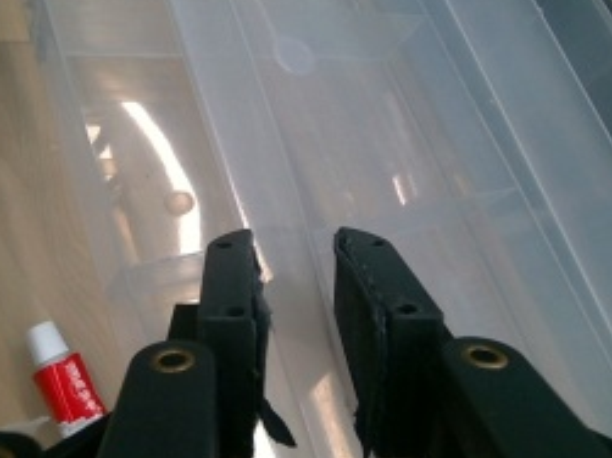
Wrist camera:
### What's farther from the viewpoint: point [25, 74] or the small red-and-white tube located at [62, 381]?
Point [25, 74].

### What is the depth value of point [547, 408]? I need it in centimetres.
Approx. 6 centimetres.

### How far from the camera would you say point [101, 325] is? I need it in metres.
Approx. 0.25 metres.

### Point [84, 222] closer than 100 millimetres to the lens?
No.

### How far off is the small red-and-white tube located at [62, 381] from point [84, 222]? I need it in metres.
Approx. 0.09 metres.

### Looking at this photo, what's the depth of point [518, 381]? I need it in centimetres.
Approx. 7 centimetres.

